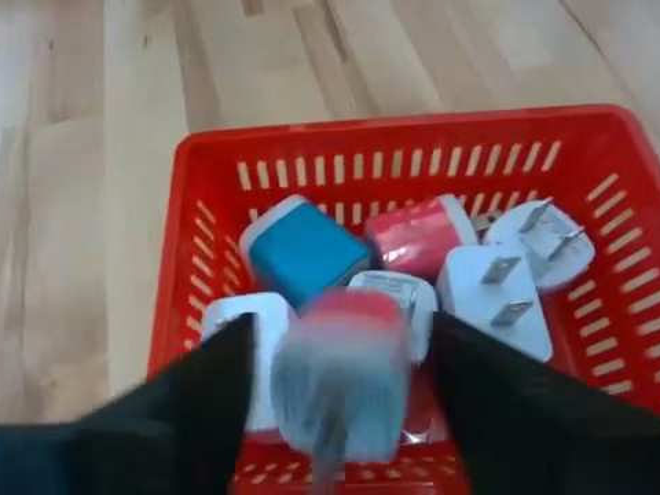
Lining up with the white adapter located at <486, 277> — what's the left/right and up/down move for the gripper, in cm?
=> 4.2 cm to the right and 0.5 cm up
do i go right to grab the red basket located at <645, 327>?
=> yes
